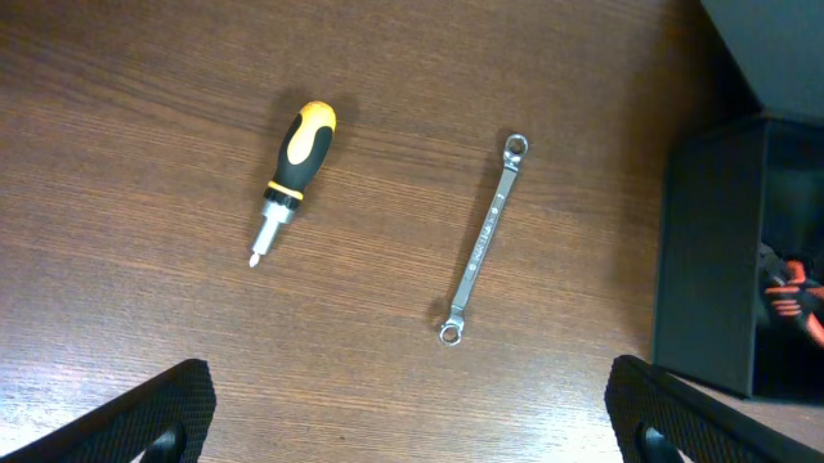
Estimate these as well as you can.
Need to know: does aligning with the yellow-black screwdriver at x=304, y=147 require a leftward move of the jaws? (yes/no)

yes

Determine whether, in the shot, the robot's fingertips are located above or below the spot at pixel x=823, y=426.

above

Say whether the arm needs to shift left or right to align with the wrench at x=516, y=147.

right

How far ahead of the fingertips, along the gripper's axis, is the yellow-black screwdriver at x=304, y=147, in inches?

7.8 in

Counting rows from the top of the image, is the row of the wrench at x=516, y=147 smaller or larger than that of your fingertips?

smaller

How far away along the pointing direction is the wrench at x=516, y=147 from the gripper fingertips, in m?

0.252 m

